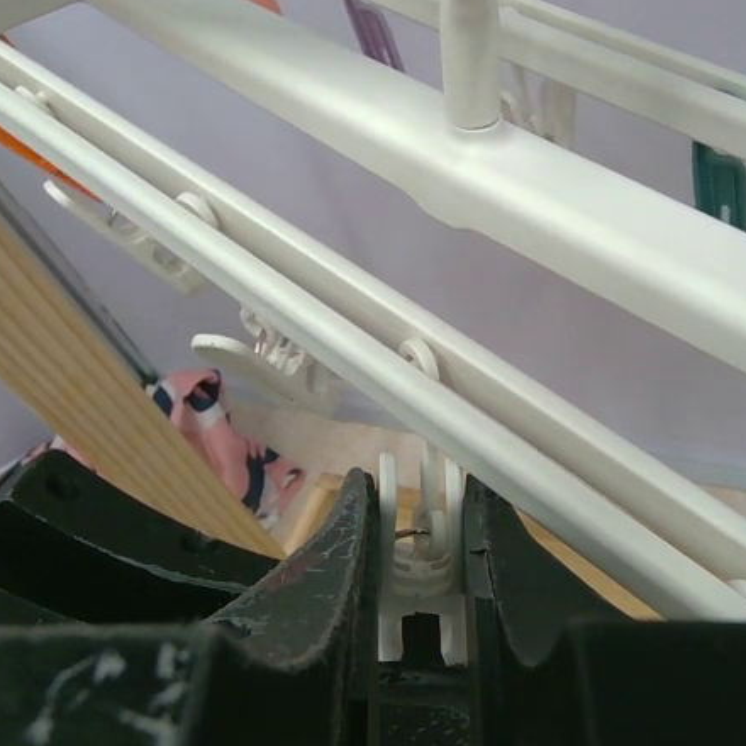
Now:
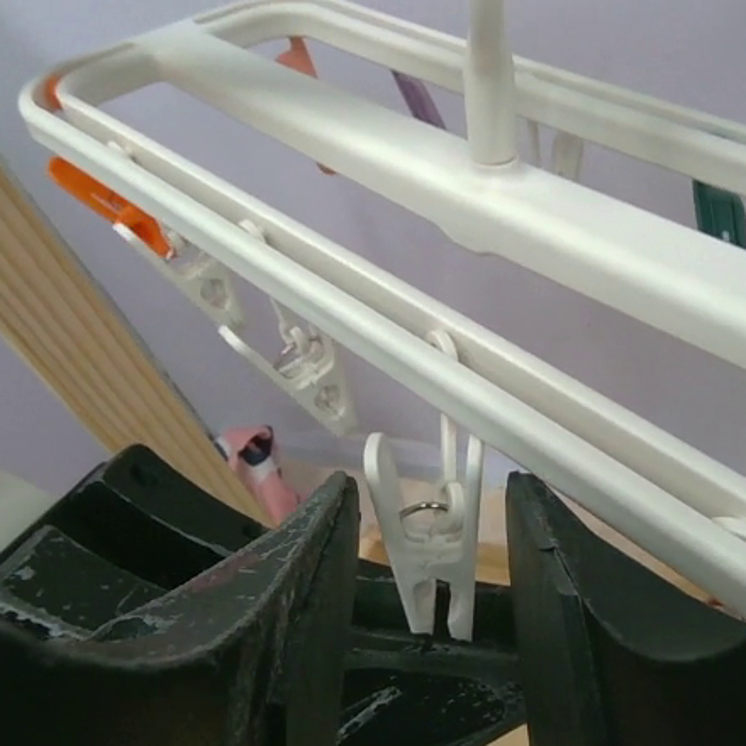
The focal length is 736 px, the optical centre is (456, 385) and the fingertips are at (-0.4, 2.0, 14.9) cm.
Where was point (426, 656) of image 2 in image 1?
[394, 687]
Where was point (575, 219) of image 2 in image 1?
[563, 196]
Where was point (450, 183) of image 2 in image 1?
[422, 148]
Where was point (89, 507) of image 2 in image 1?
out of view
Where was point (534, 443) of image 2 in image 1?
[519, 478]
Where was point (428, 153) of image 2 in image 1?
[397, 109]
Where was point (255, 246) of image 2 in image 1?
[194, 222]
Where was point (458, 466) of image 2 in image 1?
[438, 488]
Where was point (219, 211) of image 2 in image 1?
[155, 181]
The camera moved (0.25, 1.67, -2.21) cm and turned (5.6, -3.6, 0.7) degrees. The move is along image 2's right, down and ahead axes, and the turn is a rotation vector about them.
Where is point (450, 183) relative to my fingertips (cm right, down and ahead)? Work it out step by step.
Same point in image 1: (422, 148)
Lens distortion: small
Corrected for the turn = (422, 148) rotated by (-5.6, 3.6, -0.7) degrees = (466, 226)
Parallax in y = 226 − 183 = 43 px
Pixels from centre = 226 − 385 = -159 px
Depth = (focal length × move down − pixels from centre × move ahead) / parallax = (736 × 1.67 − (-159) × (-2.21)) / 43 = (1229.12 − 351.39) / 43 = 877.73 / 43 = 20.4 cm
Right of the camera = (x − centre x) × depth / focal length = (450 − 456) × 20.4 / 736 = -0.2 cm
Down from the camera = (y − centre y) × depth / focal length = (183 − 385) × 20.4 / 736 = -5.6 cm
From the fingertips = (right, down, depth) − fingertips = (-0.2, -5.6, 20.4) − (-0.4, 2.0, 14.9) = (0.2, -7.6, 5.5) cm
Between the fingers? no
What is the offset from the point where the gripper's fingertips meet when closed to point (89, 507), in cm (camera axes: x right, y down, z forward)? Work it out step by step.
Same point in image 1: out of view, so can't triangulate
Depth ≈ 18.2 cm
Right of the camera = (x − centre x) × depth / focal length = (89 − 456) × 18.2 / 736 = -9.1 cm
Down from the camera = (y − centre y) × depth / focal length = (507 − 385) × 18.2 / 736 = 3.0 cm
From the fingertips = (right, down, depth) − fingertips = (-9.1, 3.0, 18.2) − (-0.4, 2.0, 14.9) = (-8.7, 1.0, 3.3) cm
Between the fingers? no
